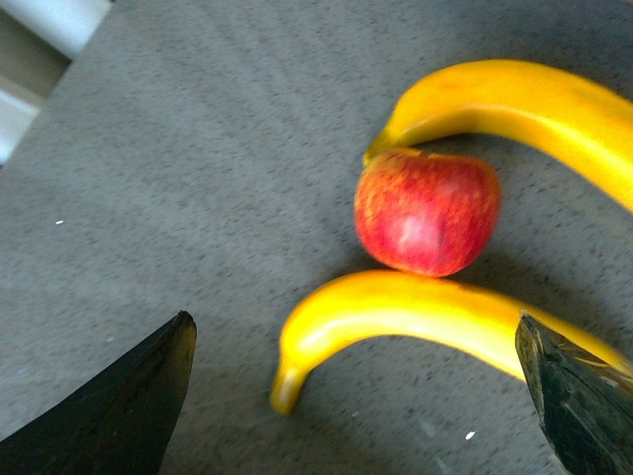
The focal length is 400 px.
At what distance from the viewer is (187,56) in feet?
1.193

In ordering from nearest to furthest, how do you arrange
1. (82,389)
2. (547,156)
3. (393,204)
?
(82,389) → (393,204) → (547,156)

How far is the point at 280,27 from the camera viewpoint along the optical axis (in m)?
0.337

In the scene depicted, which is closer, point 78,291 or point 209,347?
point 209,347

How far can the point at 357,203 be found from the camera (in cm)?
20.9

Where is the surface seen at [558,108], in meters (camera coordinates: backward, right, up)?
(-0.212, 0.131, 0.073)

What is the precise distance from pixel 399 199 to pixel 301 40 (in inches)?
8.25

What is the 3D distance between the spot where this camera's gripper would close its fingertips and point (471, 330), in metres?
0.117

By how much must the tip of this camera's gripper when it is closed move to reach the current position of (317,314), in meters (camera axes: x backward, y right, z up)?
(-0.122, -0.008, -0.019)

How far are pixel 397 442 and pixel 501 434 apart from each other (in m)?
0.057

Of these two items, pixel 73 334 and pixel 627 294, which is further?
pixel 73 334

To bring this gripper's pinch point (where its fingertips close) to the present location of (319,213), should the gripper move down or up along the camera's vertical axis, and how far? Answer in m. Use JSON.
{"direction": "up", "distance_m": 0.043}

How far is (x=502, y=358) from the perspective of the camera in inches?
7.48

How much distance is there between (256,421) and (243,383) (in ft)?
0.082

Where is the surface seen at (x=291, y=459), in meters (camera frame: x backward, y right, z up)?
(-0.240, -0.015, -0.132)

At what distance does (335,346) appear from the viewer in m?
0.223

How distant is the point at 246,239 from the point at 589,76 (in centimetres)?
25.1

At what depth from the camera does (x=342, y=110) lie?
0.968 ft

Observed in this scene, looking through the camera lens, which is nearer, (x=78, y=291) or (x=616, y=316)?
(x=616, y=316)

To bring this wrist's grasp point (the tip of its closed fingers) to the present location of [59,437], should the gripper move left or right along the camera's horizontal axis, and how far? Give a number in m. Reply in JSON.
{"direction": "left", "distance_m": 0.048}

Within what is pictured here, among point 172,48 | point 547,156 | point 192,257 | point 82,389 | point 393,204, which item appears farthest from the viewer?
point 172,48

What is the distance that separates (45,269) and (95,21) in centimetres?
26.1

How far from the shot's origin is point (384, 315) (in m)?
0.209

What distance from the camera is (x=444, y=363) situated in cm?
22.9

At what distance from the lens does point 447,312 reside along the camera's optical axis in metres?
0.199

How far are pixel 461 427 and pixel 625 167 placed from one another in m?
0.161

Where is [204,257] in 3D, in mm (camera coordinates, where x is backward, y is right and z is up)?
(-298, -85, -11)
